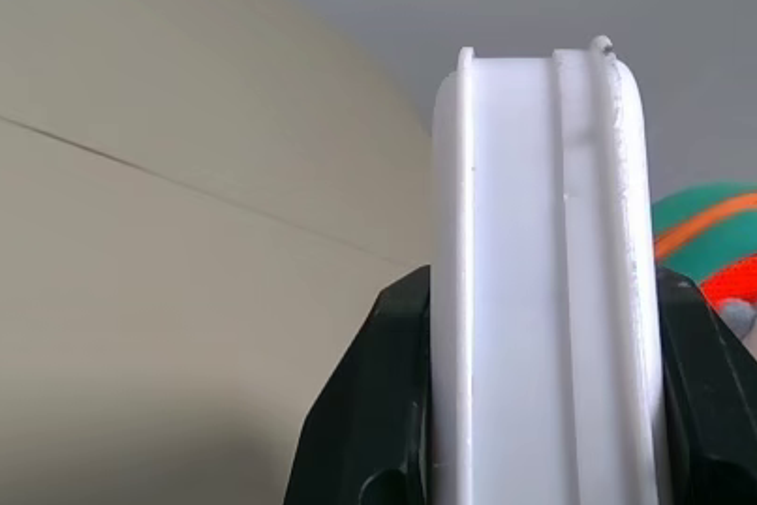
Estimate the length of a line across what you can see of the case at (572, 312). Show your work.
Actual size ~ 2.8 cm
Endpoints: (432, 322), (655, 307)
Size in pixels = sqrt((655 - 432)**2 + (322 - 307)**2) = 224 px
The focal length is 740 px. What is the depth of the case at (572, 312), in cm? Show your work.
Distance from the camera = focal length * actual size / size in pixels = 740 * 2.8 / 224 = 9.2 cm
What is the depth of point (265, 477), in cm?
31.9
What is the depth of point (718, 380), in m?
0.088
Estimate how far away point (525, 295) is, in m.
0.092
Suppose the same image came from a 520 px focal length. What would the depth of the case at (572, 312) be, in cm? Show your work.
Distance from the camera = focal length * actual size / size in pixels = 520 * 2.8 / 224 = 6.5 cm
